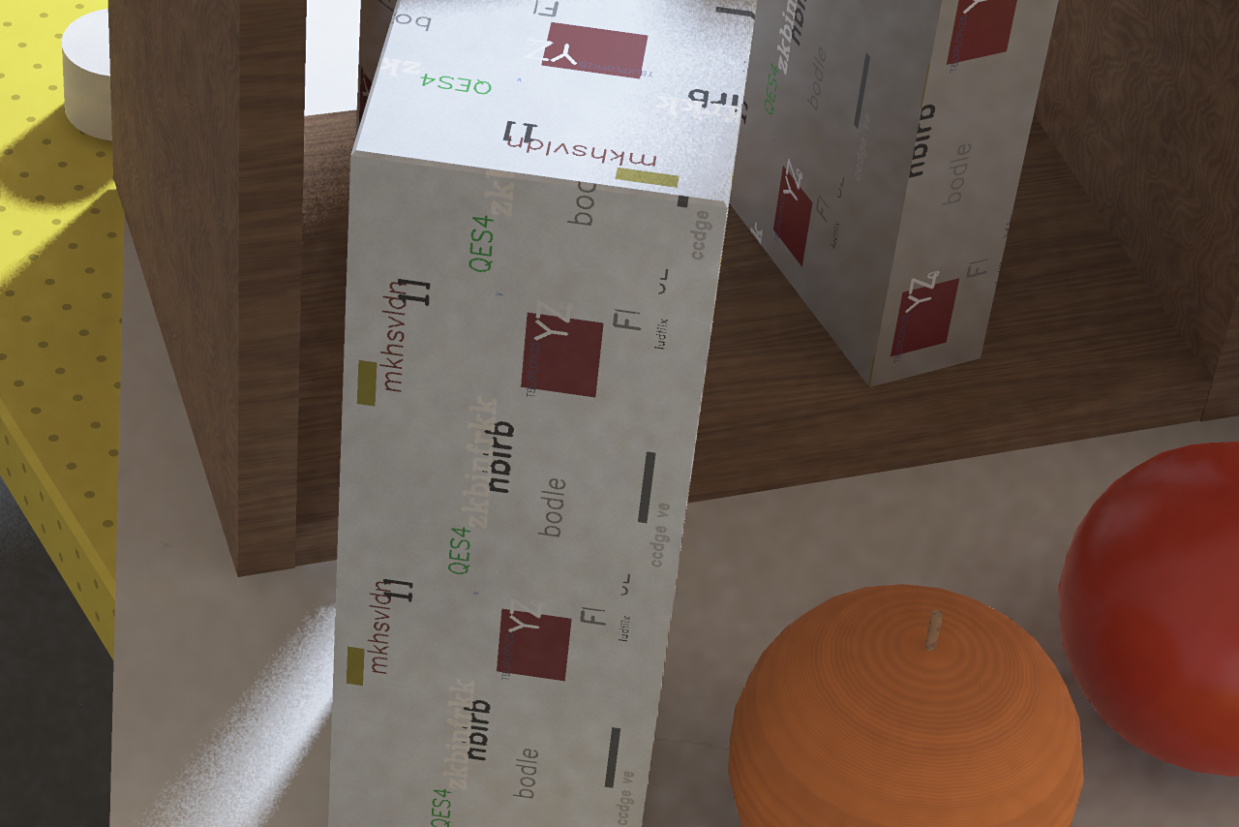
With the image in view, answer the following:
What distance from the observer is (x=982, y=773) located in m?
0.650

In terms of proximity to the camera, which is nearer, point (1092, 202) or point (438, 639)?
point (438, 639)

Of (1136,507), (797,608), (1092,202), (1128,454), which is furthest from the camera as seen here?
(1092,202)

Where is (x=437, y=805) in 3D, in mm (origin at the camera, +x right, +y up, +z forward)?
(-41, -87, 685)

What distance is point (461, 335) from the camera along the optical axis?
59.3 cm

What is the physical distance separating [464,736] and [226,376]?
11.7cm

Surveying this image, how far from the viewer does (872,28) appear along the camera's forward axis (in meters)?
0.763

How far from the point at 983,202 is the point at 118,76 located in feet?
0.777

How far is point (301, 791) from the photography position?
712 mm

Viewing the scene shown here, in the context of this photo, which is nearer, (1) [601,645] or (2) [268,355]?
(1) [601,645]

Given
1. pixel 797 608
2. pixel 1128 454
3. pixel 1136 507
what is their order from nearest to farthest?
1. pixel 1136 507
2. pixel 797 608
3. pixel 1128 454

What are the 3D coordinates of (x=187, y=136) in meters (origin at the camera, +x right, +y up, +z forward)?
(-0.103, 0.066, 0.737)

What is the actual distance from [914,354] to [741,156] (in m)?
0.081

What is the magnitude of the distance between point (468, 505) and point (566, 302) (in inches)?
2.32

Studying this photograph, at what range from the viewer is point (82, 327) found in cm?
82.8

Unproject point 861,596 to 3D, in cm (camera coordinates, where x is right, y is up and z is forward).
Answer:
(5.4, -4.0, 68.0)

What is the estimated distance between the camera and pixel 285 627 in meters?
0.749

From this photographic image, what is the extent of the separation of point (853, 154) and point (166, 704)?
0.223 metres

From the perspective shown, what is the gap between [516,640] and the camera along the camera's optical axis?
64.7 cm

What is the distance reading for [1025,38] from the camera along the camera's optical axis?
0.749 meters

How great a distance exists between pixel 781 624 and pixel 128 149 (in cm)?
22.5

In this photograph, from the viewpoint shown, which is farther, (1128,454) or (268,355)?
(1128,454)

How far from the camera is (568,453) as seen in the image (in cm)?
61.0
